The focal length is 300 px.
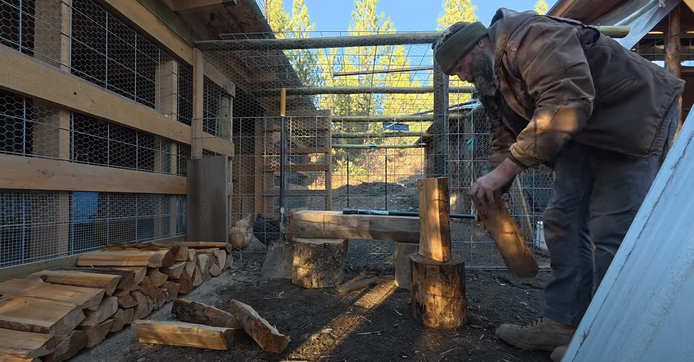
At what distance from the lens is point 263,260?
358 cm

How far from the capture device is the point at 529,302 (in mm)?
2307

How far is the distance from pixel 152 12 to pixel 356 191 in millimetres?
6690

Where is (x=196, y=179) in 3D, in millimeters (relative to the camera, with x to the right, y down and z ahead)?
(-1773, -20, 3578)

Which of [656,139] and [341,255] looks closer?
[656,139]

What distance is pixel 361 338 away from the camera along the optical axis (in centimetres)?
169

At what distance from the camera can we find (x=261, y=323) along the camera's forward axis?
4.98 ft

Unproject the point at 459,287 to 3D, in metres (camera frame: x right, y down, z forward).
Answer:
(0.64, 0.61, 1.72)

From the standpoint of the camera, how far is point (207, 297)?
7.97 ft

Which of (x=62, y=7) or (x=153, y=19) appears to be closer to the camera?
(x=62, y=7)

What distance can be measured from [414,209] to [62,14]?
616 cm

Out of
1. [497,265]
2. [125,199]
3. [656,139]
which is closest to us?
[656,139]

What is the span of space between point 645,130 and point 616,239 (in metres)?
0.44

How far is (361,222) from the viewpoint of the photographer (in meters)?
2.66

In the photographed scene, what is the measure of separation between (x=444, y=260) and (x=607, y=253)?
2.47 feet

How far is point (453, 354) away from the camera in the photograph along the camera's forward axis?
58.6 inches

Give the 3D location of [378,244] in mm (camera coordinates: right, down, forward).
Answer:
(478, 981, 4652)

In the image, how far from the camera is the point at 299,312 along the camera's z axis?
81.6 inches

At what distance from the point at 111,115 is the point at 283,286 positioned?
204 centimetres

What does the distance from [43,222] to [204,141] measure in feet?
6.87

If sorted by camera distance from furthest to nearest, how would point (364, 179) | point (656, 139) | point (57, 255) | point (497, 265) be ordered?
1. point (364, 179)
2. point (497, 265)
3. point (57, 255)
4. point (656, 139)

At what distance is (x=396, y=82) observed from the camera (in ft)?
20.7

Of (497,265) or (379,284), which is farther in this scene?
(497,265)
